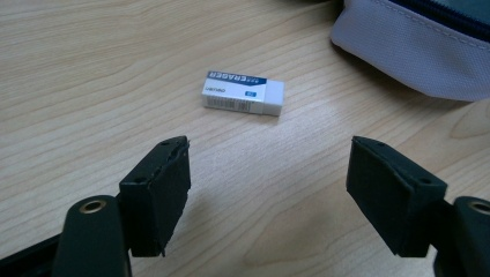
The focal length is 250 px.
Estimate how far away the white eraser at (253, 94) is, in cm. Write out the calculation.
True span ≈ 4.1 cm
Edges: (204, 88), (282, 98)
Span in pixels = √((282 - 204)² + (98 - 88)²) = 79 px
Distance = focal length · true span / span in pixels = 250 · 4.1 / 79 = 13.0 cm
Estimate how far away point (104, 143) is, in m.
0.127
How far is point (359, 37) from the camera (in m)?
0.144
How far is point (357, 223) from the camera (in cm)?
11.2
